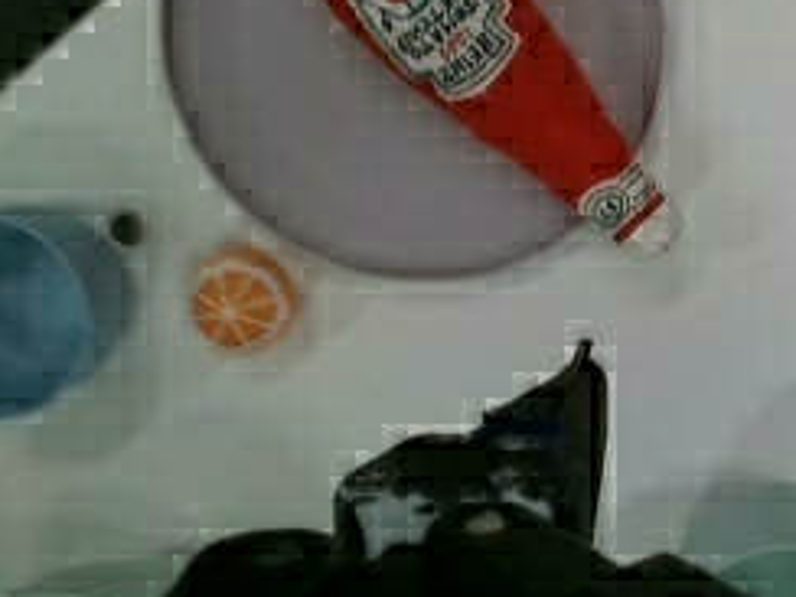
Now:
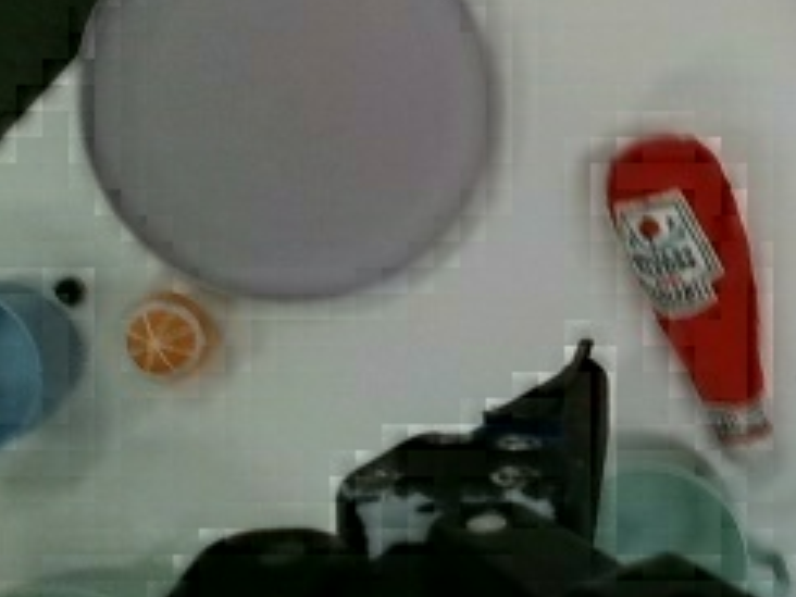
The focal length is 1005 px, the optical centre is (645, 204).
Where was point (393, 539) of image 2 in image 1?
on the gripper
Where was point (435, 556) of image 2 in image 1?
on the gripper
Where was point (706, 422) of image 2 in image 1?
hidden
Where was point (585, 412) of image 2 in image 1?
on the gripper
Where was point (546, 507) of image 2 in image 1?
on the gripper
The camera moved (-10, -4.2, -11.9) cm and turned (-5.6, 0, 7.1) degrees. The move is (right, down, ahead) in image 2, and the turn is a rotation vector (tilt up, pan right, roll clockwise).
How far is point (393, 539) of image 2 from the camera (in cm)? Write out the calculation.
In image 1: it moves with the camera, so can't triangulate
Depth by eye ≈ 10.7 cm
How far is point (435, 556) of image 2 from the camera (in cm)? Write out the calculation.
In image 1: it moves with the camera, so can't triangulate
Depth by eye ≈ 10.0 cm
